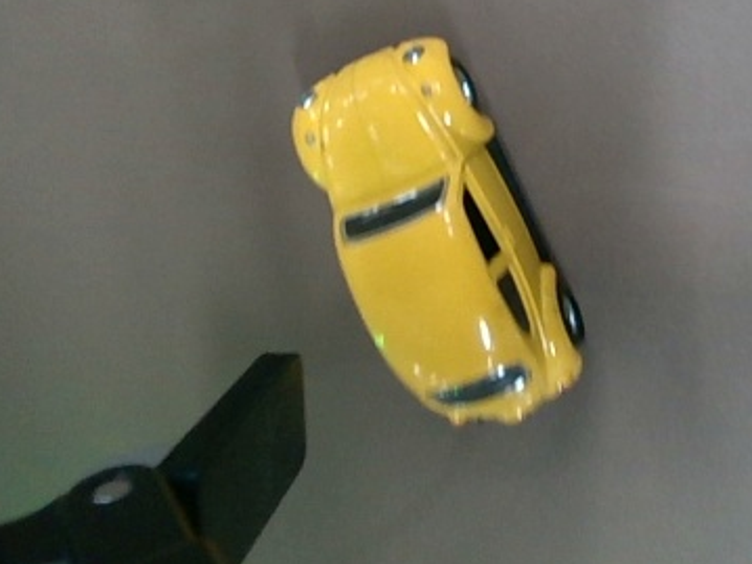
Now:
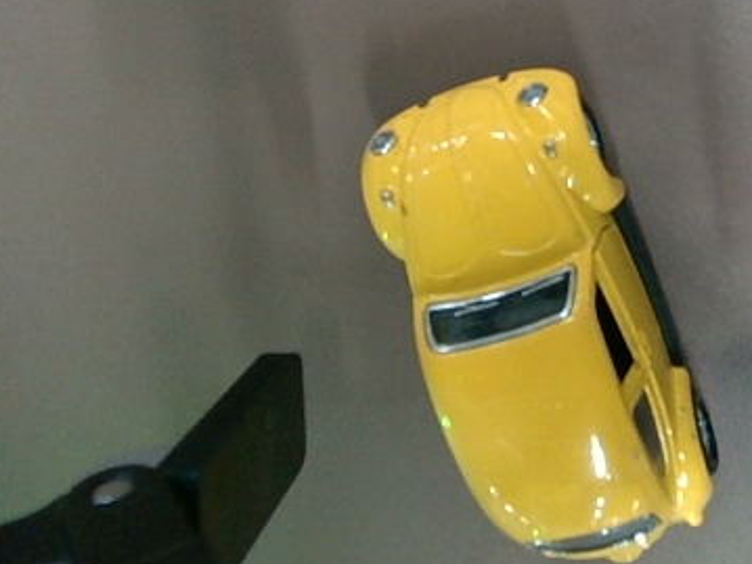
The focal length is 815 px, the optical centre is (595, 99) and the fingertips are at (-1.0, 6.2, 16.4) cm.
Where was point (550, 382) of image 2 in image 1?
[431, 259]
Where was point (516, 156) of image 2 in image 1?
[403, 101]
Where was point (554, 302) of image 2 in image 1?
[432, 203]
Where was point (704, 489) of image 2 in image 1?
[573, 360]
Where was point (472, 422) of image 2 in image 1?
[377, 295]
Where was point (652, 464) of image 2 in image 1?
[517, 323]
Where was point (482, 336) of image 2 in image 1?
[380, 230]
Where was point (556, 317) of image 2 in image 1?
[433, 212]
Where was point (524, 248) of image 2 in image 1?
[410, 167]
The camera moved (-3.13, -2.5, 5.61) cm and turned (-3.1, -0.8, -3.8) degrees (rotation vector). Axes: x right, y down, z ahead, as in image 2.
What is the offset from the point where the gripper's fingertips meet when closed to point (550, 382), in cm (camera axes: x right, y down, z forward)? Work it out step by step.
In image 1: (431, 259)
Lens distortion: small
Corrected for the turn = (431, 259) rotated by (3.1, 0.8, 3.8) degrees = (436, 203)
Parallax in y = 203 - 382 = -179 px
Pixels from centre = 203 - 99 = 104 px
Depth = (focal length * move down - pixels from centre * move ahead) / parallax = (815 * (-2.5) - 104 * 5.61) / (-179) = (-2037.5 - 583.44) / (-179) = -2620.94 / (-179) = 14.6 cm
Right of the camera = (x - centre x) * depth / focal length = (550 - 595) * 14.6 / 815 = -0.8 cm
Down from the camera = (y - centre y) * depth / focal length = (382 - 99) * 14.6 / 815 = 5.1 cm
Offset = (right, down, depth) - fingertips = (-0.8, 5.1, 14.6) - (-1.0, 6.2, 16.4) = (0.2, -1.1, -1.8) cm
Is that point where the fingertips would close? maybe
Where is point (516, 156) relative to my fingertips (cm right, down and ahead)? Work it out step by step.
In image 1: (403, 101)
Lens distortion: small
Corrected for the turn = (403, 101) rotated by (3.1, 0.8, 3.8) degrees = (416, 45)
Parallax in y = 45 - 156 = -111 px
Pixels from centre = 45 - 99 = -54 px
Depth = (focal length * move down - pixels from centre * move ahead) / parallax = (815 * (-2.5) - (-54) * 5.61) / (-111) = (-2037.5 - (-302.94)) / (-111) = -1734.56 / (-111) = 15.6 cm
Right of the camera = (x - centre x) * depth / focal length = (516 - 595) * 15.6 / 815 = -1.5 cm
Down from the camera = (y - centre y) * depth / focal length = (156 - 99) * 15.6 / 815 = 1.1 cm
Offset = (right, down, depth) - fingertips = (-1.5, 1.1, 15.6) - (-1.0, 6.2, 16.4) = (-0.5, -5.1, -0.8) cm
Is that point where the fingertips would close? no
